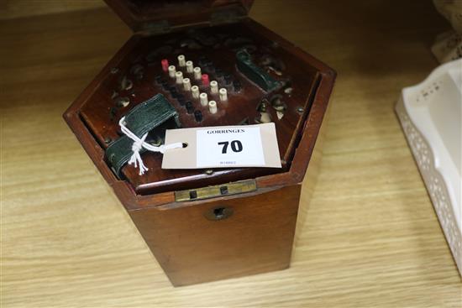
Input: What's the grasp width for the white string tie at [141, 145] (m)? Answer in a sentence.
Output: A gripper closing on the white string tie at [141, 145] needs an opening of about 0.03m.
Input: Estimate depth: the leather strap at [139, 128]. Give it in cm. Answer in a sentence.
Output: The distance between the lens and the leather strap at [139, 128] is 47cm.
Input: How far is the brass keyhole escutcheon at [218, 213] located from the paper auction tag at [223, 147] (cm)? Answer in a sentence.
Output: Measured point to point, the brass keyhole escutcheon at [218, 213] and the paper auction tag at [223, 147] are 5cm apart.
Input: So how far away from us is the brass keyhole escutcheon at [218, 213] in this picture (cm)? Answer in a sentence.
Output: In this image, the depth of the brass keyhole escutcheon at [218, 213] is roughly 48cm.
